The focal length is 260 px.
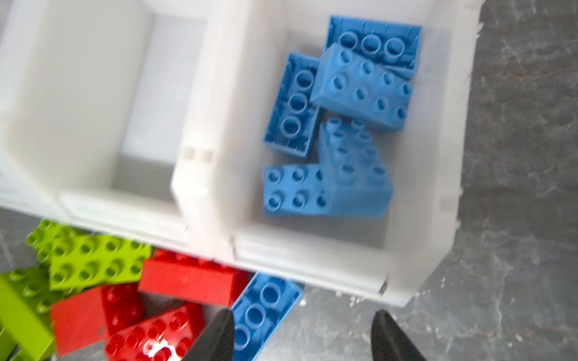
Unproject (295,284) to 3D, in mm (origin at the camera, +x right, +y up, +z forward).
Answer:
(5, -63, 171)

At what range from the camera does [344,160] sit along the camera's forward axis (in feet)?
0.468

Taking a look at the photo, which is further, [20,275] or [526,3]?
[20,275]

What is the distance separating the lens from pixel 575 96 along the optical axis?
17.0 centimetres

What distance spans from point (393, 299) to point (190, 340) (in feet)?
0.443

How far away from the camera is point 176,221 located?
0.167m

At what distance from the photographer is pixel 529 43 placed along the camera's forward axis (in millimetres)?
178

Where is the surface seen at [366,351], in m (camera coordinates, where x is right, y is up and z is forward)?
(0.054, -0.111, 0.181)

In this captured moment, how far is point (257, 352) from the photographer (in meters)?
0.175

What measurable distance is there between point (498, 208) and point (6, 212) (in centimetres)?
39.6

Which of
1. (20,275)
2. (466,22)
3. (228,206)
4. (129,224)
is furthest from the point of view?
(20,275)

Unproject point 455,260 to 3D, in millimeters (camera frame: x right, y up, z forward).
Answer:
(116, -52, 175)

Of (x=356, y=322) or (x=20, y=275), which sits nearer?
(x=356, y=322)

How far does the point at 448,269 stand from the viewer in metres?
0.176

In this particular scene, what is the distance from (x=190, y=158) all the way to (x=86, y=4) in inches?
5.50

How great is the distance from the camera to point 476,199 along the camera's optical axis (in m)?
0.176

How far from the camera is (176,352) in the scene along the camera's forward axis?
0.598ft

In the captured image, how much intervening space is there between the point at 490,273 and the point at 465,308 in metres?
0.027

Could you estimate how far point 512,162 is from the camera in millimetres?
174

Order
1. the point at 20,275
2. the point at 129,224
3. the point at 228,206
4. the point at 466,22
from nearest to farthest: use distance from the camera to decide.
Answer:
the point at 466,22, the point at 228,206, the point at 129,224, the point at 20,275

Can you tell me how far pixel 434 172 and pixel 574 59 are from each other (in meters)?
0.174

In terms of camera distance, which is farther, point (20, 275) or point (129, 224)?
point (20, 275)

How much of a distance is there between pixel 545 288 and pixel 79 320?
1.016ft
